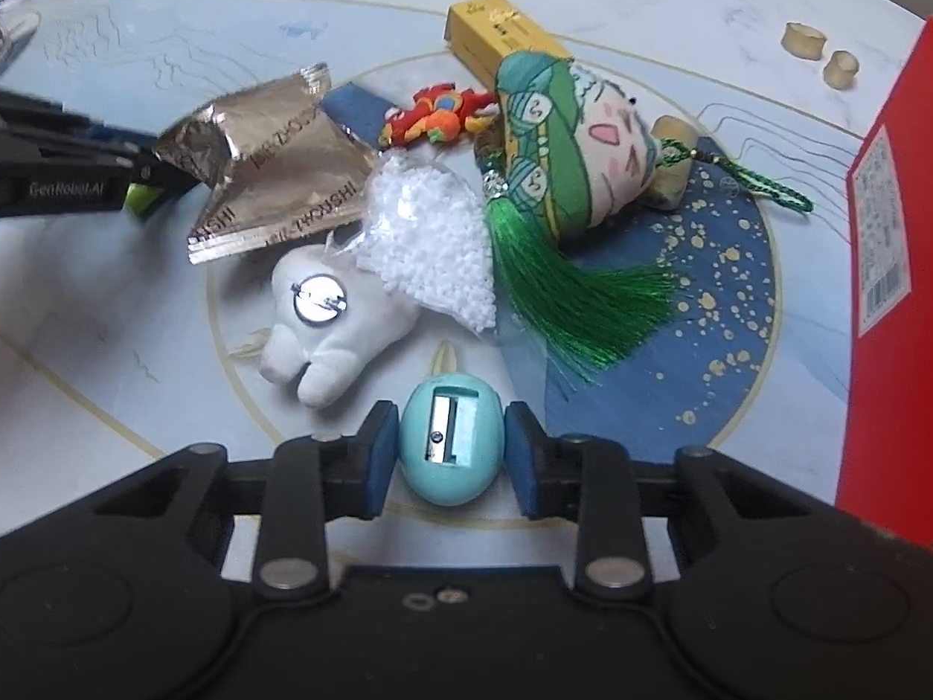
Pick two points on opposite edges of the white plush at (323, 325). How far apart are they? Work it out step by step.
Real size ≈ 4.6 cm
Endpoints: (284, 383), (362, 270)
Apparent size = √((362 - 284)² + (383 - 270)²) = 137 px
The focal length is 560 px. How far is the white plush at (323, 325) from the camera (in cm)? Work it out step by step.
Distance = focal length · real size / apparent size = 560 · 4.6 / 137 = 18.8 cm
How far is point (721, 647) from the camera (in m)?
0.042
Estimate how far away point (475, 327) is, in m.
0.193
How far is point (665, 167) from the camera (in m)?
0.221
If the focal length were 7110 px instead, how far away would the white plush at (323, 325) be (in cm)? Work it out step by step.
Distance = focal length · real size / apparent size = 7110 · 4.6 / 137 = 238.7 cm
